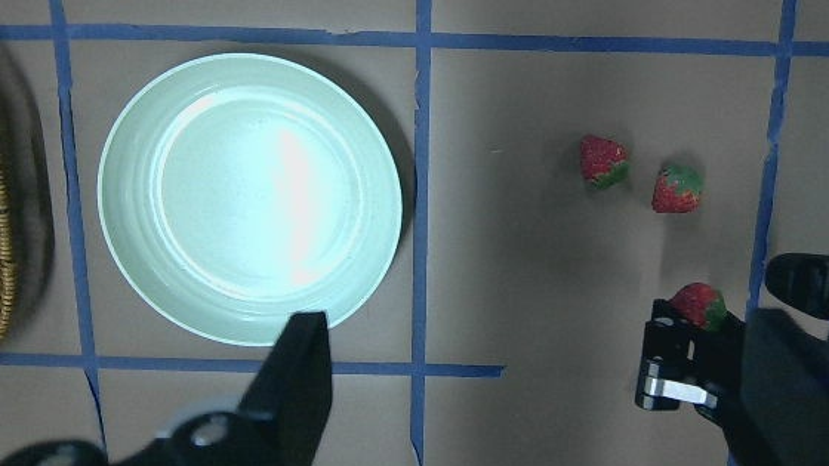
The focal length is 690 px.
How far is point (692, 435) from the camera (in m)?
0.52
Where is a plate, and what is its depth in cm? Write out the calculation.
Pixel: (252, 191)
Edges: (105, 239), (389, 155)
Size in the image = sqrt((389 - 105)^2 + (239 - 155)^2) = 296 px
Real size: about 19.7 cm
Distance from the camera = focal length * real size / size in the image = 690 * 19.7 / 296 = 45.9 cm
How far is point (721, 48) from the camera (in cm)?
45.6
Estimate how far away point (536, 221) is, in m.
0.48
